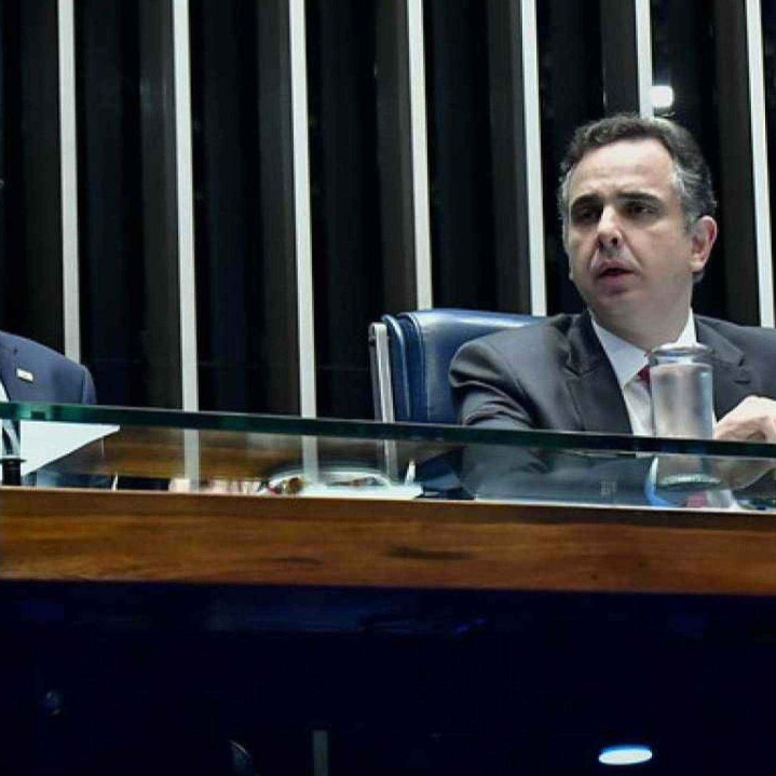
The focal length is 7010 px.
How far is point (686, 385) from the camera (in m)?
6.529
